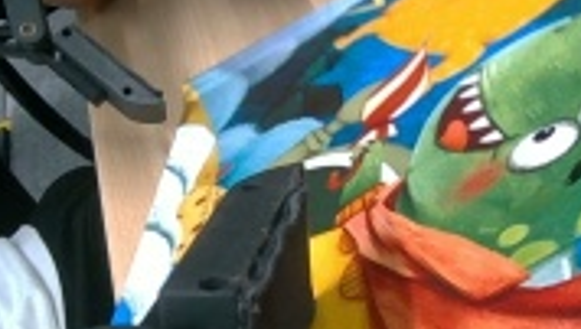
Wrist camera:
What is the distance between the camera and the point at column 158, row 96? 24.5 cm
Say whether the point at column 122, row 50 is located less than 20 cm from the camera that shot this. no
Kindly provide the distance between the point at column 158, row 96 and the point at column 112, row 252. 5.4 cm
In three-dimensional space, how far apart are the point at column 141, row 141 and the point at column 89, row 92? 3.2 cm
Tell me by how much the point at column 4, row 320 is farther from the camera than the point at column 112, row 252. 8.7 cm
